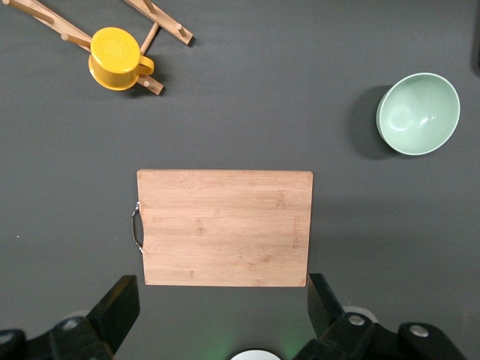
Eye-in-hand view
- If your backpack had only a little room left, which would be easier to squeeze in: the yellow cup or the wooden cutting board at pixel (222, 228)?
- the yellow cup
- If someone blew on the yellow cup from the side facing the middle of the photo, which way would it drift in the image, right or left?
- left
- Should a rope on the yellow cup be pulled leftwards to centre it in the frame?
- no
